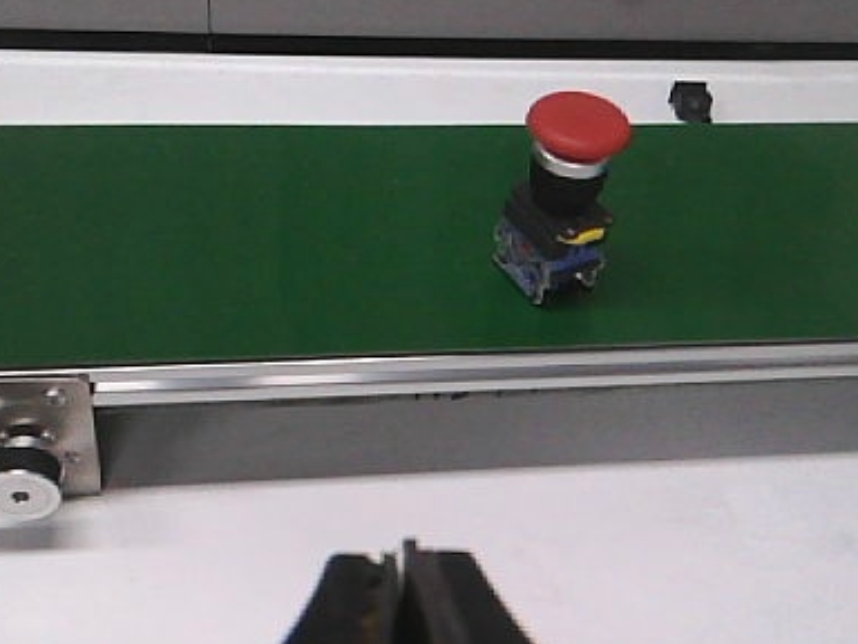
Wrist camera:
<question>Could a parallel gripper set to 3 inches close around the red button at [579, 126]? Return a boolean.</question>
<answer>True</answer>
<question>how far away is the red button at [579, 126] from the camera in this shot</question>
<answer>15.3 inches.</answer>
